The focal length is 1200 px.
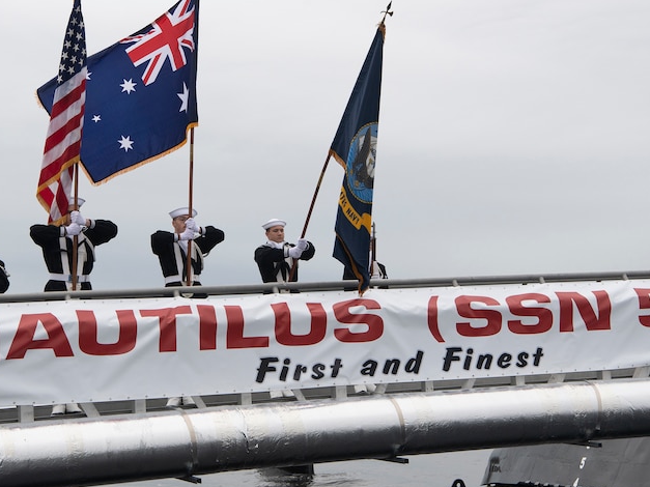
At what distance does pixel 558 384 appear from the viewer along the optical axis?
1545 centimetres

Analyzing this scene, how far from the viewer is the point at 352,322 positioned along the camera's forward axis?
1464 cm

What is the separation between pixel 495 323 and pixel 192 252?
4510 millimetres

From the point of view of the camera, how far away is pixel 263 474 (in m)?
37.5

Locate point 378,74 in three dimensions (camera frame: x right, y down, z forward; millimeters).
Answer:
(707, -2223, 15652)

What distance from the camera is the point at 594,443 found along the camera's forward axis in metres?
16.4

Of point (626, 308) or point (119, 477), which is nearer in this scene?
point (119, 477)

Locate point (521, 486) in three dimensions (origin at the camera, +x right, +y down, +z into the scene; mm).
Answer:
(4210, 5195, 25582)

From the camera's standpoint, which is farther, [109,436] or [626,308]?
[626,308]

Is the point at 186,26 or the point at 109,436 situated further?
the point at 186,26

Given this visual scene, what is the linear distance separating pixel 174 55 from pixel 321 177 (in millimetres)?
2591

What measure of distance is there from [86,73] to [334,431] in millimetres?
5672

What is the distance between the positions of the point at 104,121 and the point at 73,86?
65 centimetres

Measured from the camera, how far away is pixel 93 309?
44.0 ft

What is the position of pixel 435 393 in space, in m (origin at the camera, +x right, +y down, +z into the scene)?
(1.38, 1.86, 14.87)

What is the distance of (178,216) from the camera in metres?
16.9

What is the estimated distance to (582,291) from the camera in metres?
15.8

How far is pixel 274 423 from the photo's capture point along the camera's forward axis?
1376cm

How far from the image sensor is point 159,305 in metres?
13.8

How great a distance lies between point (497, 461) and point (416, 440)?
13.0 metres

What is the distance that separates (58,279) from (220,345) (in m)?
3.39
